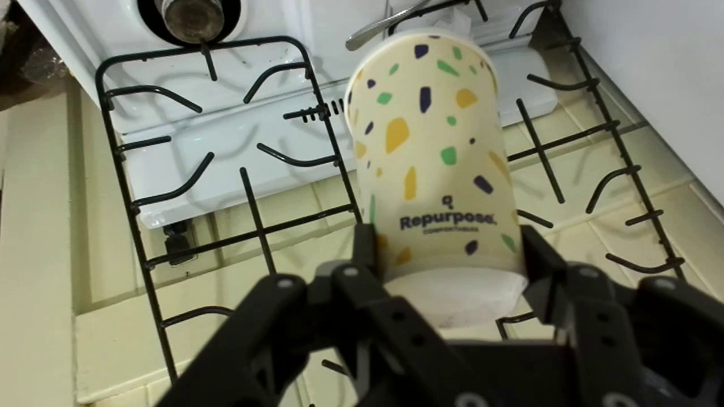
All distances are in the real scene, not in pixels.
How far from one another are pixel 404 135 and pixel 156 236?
0.49m

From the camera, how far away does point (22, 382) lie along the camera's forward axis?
17.89 inches

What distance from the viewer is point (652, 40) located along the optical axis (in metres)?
0.53

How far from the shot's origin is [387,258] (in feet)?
0.48

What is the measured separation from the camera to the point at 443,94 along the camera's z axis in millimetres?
169

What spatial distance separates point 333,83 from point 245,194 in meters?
0.19

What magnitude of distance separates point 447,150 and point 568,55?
26.02 inches

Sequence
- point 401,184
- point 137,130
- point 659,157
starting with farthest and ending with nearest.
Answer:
point 659,157
point 137,130
point 401,184

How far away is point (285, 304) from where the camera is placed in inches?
4.17

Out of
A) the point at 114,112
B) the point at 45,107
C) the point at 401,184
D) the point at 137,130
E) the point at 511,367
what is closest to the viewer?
the point at 511,367

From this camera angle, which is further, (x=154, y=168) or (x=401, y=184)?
(x=154, y=168)

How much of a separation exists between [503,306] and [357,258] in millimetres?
62

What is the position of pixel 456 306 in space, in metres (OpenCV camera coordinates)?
(0.034, 0.038, 0.154)

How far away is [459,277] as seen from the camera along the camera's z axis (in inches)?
5.49

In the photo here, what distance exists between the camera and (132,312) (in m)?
0.49

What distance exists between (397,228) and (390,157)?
0.101ft

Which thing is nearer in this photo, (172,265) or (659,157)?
(172,265)

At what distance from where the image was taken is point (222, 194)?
52.2cm

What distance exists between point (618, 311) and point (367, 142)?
0.11 metres

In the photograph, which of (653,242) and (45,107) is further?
(45,107)

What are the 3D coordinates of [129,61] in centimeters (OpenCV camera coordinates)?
(-25.6, -15.6, 45.2)

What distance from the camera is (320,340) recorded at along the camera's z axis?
118 millimetres

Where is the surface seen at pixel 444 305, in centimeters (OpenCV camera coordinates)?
(2.9, 3.7, 15.3)
